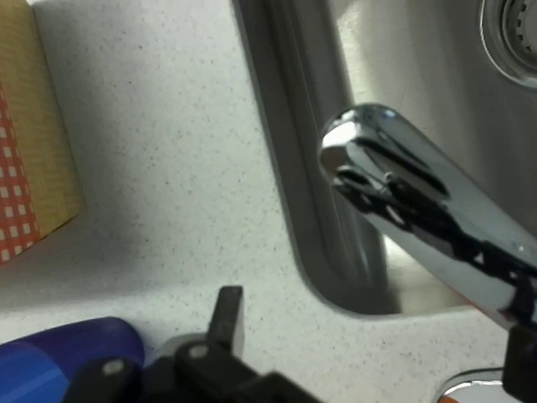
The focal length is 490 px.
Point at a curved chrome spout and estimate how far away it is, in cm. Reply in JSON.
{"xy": [389, 170], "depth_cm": 12.4}
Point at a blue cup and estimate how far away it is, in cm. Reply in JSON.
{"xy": [28, 368], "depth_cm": 31.8}
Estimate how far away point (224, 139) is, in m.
0.29
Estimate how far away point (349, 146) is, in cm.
12.5
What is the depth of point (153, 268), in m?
0.33
